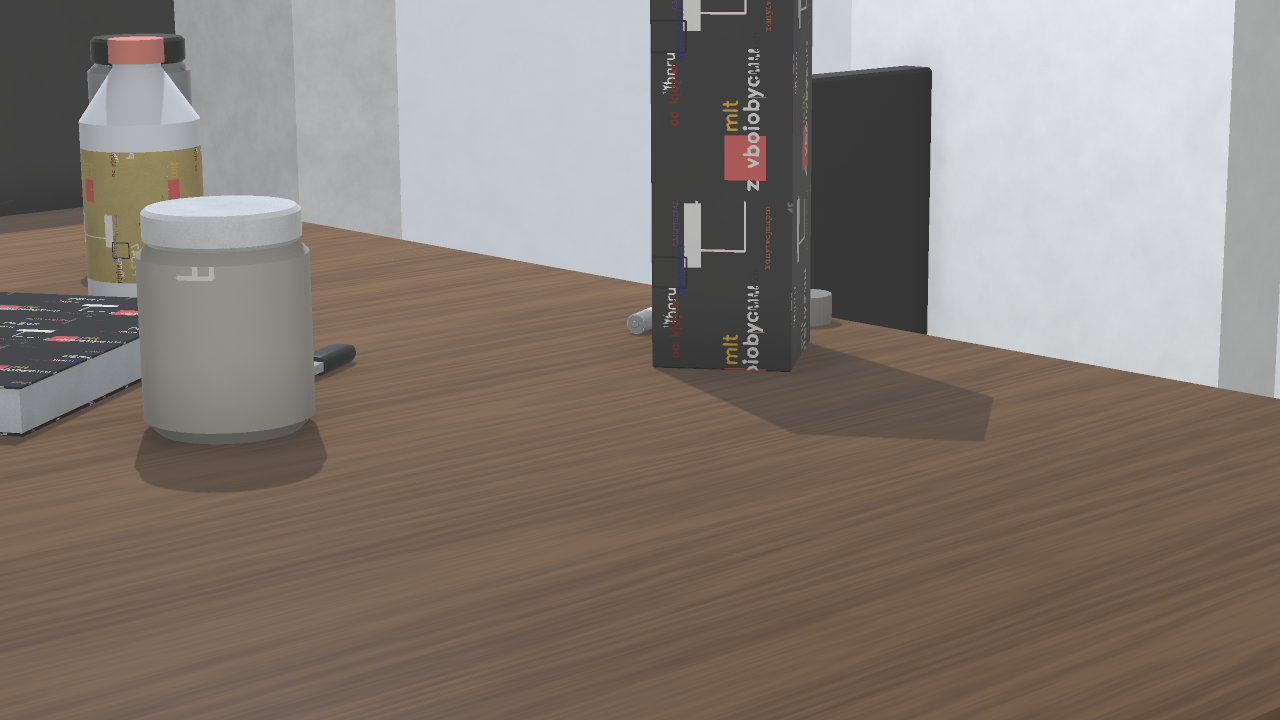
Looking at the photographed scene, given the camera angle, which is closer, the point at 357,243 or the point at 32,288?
the point at 32,288

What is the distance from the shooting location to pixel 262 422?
97.5 centimetres

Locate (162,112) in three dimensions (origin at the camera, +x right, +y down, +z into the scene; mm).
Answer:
(-258, -134, 1263)

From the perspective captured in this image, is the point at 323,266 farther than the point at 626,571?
Yes

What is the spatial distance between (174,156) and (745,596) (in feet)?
1.984

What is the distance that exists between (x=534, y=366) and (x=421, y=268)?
0.295 m

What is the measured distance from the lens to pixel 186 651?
2.359 ft

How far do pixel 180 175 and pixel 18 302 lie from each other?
0.431 feet

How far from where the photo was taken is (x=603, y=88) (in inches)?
187.99

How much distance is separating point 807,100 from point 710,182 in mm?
75

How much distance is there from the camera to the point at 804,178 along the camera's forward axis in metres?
1.133

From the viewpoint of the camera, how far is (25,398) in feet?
3.269

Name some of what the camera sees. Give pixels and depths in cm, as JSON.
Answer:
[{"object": "jar", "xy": [225, 319], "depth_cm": 96.1}]

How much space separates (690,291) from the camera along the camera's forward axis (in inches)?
43.67

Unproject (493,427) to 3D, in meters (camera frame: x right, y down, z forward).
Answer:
(-0.063, 0.029, 1.004)

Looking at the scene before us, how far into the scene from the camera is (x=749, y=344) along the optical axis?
1.109m

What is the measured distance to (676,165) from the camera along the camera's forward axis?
1098 mm

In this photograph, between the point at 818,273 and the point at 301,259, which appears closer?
the point at 301,259
